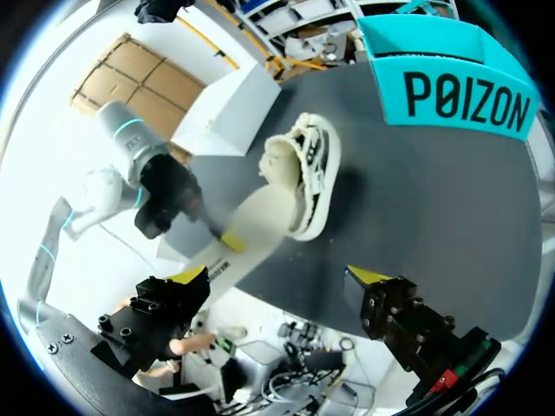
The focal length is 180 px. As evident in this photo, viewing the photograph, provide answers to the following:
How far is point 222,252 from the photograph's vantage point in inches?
9.40

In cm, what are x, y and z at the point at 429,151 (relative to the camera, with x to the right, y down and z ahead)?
(26.9, -9.7, 23.3)

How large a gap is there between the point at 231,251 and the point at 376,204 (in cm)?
23.6

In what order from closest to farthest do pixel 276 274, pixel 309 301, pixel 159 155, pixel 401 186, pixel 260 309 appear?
pixel 159 155
pixel 401 186
pixel 309 301
pixel 276 274
pixel 260 309

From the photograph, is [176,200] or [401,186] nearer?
[176,200]

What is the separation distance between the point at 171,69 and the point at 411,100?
1819mm

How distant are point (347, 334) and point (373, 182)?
0.822 meters

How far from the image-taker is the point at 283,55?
71.47 inches

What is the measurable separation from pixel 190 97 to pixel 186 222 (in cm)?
133.9

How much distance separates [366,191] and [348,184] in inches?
1.47

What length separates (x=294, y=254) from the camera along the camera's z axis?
32.6cm

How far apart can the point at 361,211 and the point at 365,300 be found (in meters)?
0.229

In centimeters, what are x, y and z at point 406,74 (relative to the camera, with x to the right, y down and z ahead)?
(19.5, -19.9, 17.2)

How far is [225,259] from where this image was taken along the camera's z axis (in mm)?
237

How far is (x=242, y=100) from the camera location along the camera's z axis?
45.6 centimetres

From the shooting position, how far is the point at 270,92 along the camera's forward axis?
0.523 m

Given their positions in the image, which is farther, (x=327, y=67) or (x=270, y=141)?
(x=327, y=67)

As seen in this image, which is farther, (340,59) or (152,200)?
(340,59)

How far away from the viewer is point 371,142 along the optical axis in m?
0.309

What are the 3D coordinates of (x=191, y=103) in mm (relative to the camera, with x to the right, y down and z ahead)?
(-775, -912, 1324)

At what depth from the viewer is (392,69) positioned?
0.582ft

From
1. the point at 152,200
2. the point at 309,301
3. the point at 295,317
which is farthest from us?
the point at 295,317

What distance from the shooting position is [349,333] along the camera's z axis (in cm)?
22.0
